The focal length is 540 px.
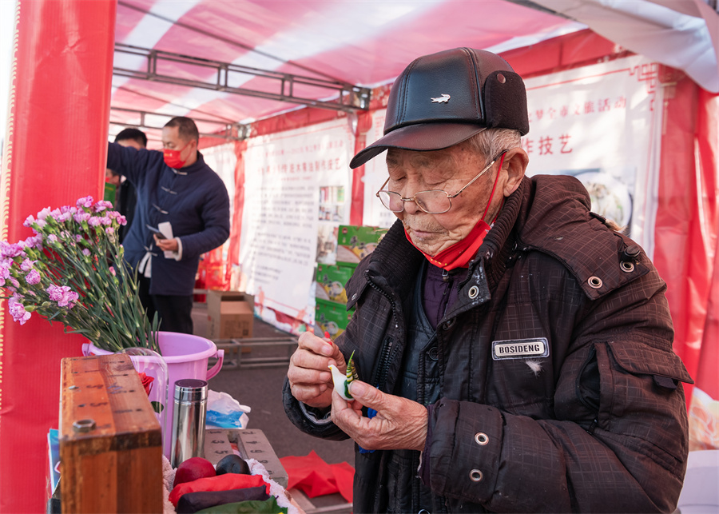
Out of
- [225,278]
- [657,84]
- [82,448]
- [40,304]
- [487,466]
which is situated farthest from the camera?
[225,278]

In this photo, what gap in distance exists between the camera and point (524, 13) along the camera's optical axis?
340 centimetres

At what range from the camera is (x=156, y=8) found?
452 cm

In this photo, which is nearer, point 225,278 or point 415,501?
point 415,501

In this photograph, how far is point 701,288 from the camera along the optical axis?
9.73 feet

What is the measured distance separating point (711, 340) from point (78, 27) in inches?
129

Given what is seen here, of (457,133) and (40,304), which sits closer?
(457,133)

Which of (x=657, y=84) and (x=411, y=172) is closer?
(x=411, y=172)

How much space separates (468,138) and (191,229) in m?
2.70

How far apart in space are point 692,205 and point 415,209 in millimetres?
2571

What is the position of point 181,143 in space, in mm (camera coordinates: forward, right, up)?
(3361, -1117, 713)

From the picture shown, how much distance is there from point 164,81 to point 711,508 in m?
5.67

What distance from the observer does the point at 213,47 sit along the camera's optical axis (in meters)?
5.23

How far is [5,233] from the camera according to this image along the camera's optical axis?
1783mm

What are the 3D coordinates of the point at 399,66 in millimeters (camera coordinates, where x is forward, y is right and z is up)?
(4855, 366, 1725)

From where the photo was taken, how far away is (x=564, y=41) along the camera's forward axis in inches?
145

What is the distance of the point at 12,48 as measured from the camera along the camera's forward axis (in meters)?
1.76

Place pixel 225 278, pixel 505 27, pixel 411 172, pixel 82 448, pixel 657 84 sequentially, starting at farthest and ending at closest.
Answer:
pixel 225 278
pixel 505 27
pixel 657 84
pixel 411 172
pixel 82 448

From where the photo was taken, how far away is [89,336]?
1.60m

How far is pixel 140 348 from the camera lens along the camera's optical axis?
151 cm

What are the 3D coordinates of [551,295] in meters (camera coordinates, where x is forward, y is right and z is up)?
(1.03, 0.37, -0.07)

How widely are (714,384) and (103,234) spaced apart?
10.0 ft

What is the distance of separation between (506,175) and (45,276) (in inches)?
52.4
